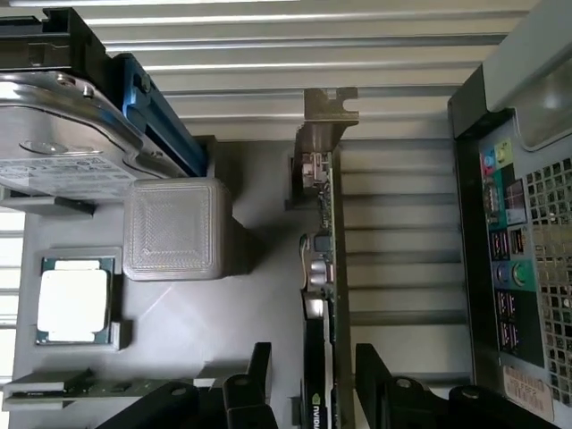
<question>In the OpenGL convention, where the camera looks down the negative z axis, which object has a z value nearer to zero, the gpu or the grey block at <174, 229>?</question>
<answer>the grey block</answer>
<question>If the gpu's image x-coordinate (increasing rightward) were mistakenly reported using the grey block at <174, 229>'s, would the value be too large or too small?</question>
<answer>too small</answer>
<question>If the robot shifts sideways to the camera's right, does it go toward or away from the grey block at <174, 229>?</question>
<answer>away from</answer>
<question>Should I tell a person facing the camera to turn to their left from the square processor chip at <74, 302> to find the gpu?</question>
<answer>yes</answer>
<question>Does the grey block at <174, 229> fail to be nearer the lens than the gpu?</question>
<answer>no</answer>
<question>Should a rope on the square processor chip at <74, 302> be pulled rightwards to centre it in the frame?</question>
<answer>yes</answer>
